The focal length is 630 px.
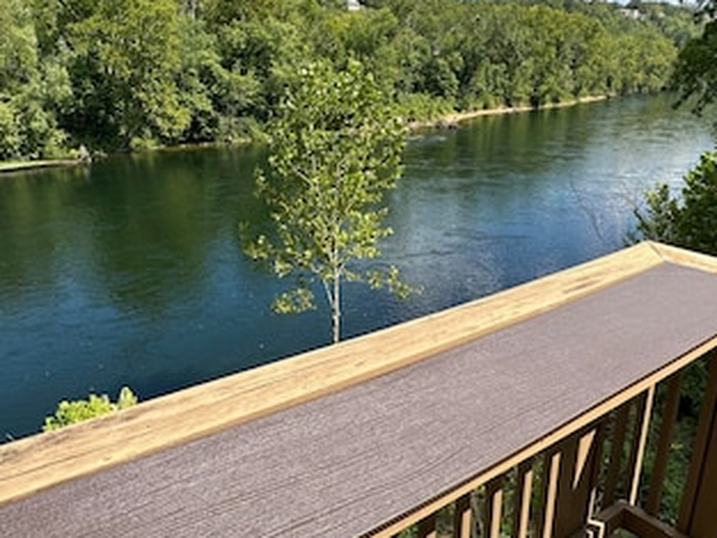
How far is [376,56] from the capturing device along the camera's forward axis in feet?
102

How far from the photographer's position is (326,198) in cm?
937

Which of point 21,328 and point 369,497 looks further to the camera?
point 21,328

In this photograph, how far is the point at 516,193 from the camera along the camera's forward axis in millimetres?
16666

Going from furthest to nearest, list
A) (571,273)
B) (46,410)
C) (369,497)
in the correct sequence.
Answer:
(46,410) → (571,273) → (369,497)

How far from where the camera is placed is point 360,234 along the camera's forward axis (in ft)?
30.7

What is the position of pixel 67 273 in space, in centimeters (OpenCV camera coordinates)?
(-560, 8, 1216)

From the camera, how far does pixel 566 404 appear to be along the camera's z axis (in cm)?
98

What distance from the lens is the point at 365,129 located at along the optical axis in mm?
9276

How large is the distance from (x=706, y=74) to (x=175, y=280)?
33.2 feet

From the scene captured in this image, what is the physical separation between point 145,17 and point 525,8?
27.7m

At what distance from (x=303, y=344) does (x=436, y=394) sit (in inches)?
339

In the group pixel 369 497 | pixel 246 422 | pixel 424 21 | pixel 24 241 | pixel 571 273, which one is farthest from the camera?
pixel 424 21

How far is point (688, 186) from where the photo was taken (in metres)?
6.92

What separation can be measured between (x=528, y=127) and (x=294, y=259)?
2260cm

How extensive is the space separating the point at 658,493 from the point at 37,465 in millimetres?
1559

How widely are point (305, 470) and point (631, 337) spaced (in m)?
0.72

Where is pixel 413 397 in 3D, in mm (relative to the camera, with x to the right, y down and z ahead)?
(88, 203, 997)

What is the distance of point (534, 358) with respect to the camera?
112cm

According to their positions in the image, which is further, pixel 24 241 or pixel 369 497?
pixel 24 241

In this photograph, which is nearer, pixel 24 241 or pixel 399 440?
pixel 399 440

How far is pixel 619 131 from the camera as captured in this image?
26.0 m

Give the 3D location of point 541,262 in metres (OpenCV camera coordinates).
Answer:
(3.53, -0.14, 11.97)
